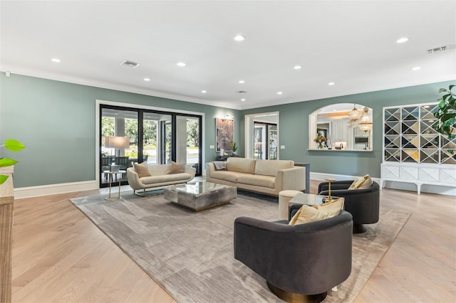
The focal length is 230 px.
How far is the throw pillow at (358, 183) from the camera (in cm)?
322.5
